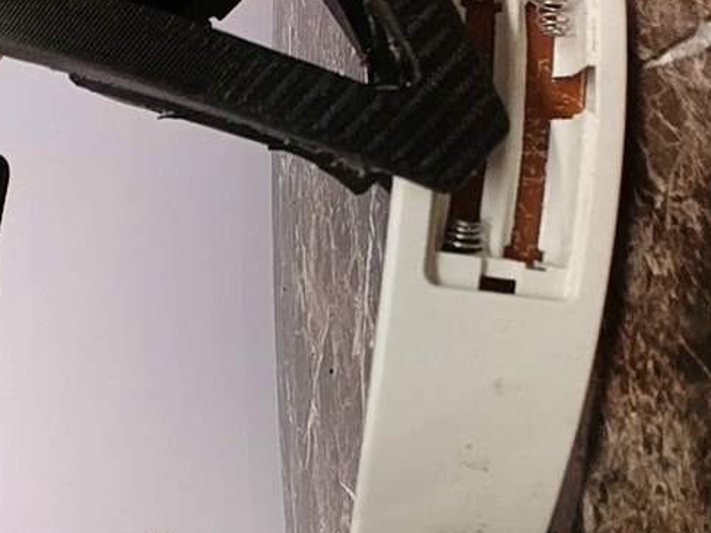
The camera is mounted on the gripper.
Question: Between pixel 177,323 and pixel 505,487, which is further from where the shot was taken?
Answer: Pixel 177,323.

Question: Looking at this photo, what's the depth of pixel 174,444? I need it in meters. A rough figure will do.
Answer: Approx. 0.54 m.

Question: what is distance of pixel 628,57 to the camera
I need it in meters. A rough figure will do.
Answer: Approx. 0.08 m.

Question: Between pixel 307,101 and pixel 269,311, what's closest to the camera?
Answer: Pixel 307,101.

Question: What's the z-distance of pixel 406,225 from the camera? I need it in meters. A rough figure will do.
Answer: Approx. 0.07 m.

Question: Distance from pixel 628,57 to pixel 269,311? I need it in meters. A rough figure will do.
Answer: Approx. 0.55 m.

Question: Give an estimate of the distance between pixel 307,101 and pixel 177,323. I need it in meters. A rough figure will do.
Answer: Approx. 0.55 m.

